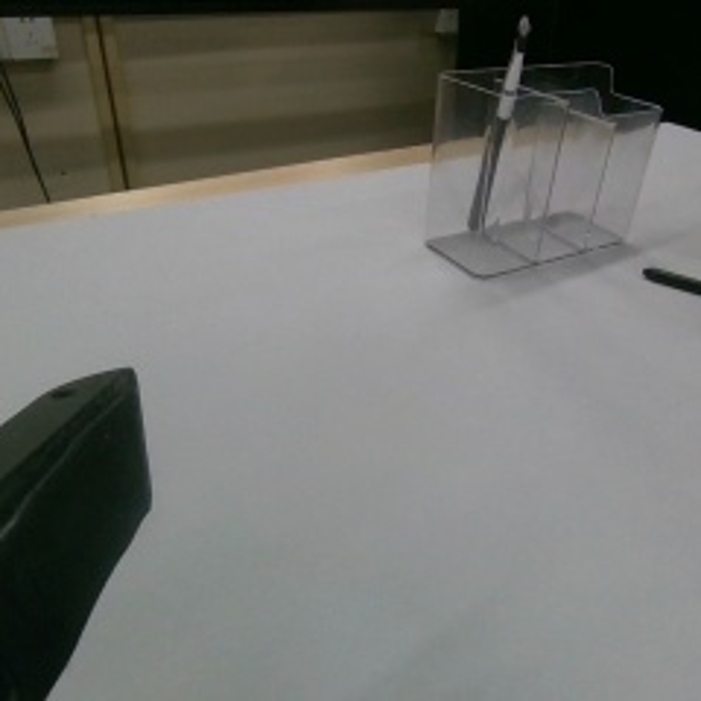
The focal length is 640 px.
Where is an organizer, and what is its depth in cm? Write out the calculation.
Position in the image: (533, 211)
Edges: (544, 65), (544, 261)
Apparent size = 261 − 65 = 196 px
Real size ≈ 11.8 cm
Depth = focal length × real size / apparent size = 640 × 11.8 / 196 = 38.5 cm
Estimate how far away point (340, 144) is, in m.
1.735
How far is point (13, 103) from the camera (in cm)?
123.3
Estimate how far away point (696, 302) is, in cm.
35.1
